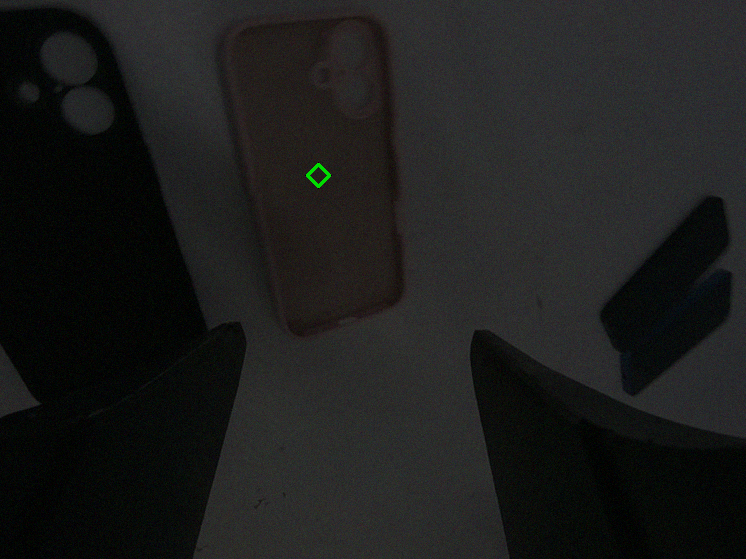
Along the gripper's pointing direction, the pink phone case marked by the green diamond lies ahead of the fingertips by 10.2 centimeters.
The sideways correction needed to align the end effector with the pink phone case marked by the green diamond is 2.3 centimeters to the left.
